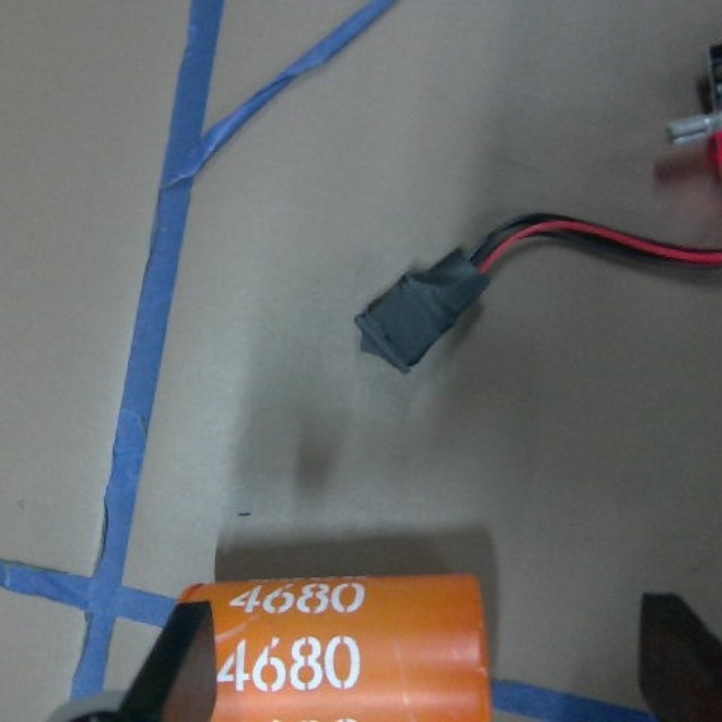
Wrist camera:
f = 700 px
Cropping in from just one edge, from which edge, bottom or top, would the black connector survive longer than the orange cylinder seen at (334, 647)?

Bottom

If the photo is rotated 90 degrees clockwise, which ends up farther left: the orange cylinder seen at (334, 647) or the black connector?

The orange cylinder

